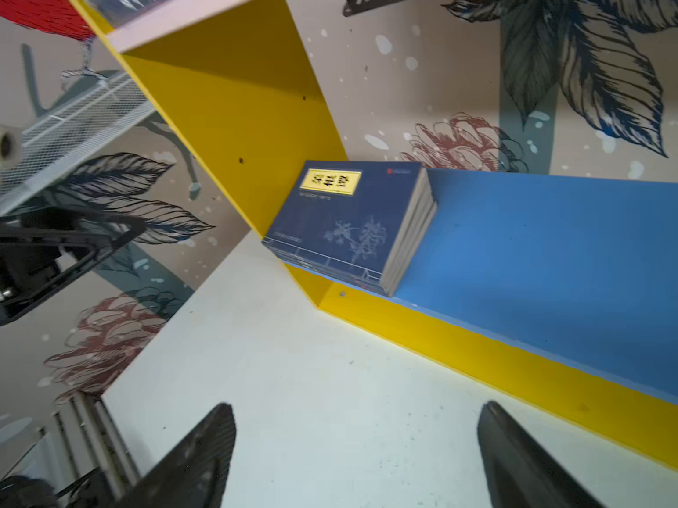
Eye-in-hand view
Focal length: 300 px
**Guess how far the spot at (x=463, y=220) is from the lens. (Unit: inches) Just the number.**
13.3

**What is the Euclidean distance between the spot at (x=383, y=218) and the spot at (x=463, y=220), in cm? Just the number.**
10.1

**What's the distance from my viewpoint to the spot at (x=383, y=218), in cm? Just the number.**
31.2

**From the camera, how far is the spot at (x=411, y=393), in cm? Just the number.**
38.4

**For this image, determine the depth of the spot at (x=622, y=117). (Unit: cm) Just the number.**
39.5

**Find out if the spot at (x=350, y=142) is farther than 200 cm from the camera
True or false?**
False.

